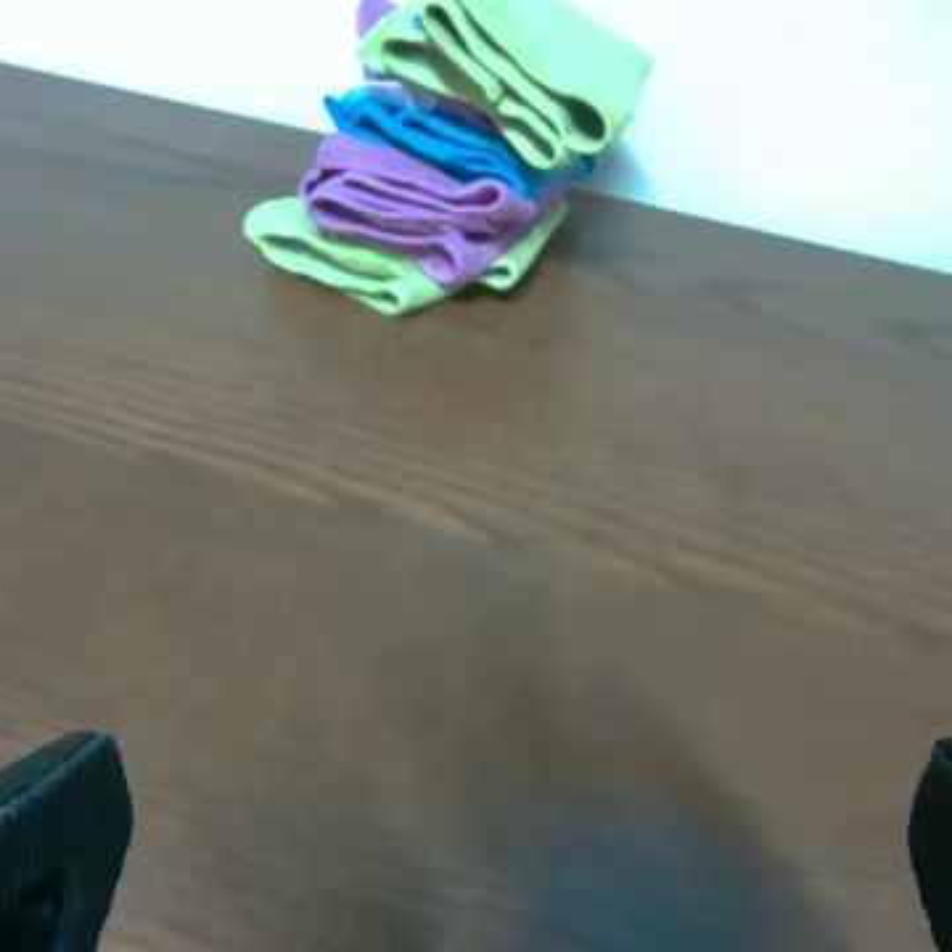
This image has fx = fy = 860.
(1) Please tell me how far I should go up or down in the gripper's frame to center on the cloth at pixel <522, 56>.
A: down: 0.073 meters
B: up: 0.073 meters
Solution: B: up: 0.073 meters
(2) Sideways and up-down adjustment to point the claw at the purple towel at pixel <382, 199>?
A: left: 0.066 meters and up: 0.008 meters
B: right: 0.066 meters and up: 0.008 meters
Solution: A: left: 0.066 meters and up: 0.008 meters
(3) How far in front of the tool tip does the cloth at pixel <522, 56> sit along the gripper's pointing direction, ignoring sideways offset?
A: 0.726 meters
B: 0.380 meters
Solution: B: 0.380 meters
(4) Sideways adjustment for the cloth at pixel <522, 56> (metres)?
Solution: right: 0.004 meters
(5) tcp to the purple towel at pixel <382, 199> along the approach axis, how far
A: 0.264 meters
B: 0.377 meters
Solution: B: 0.377 meters
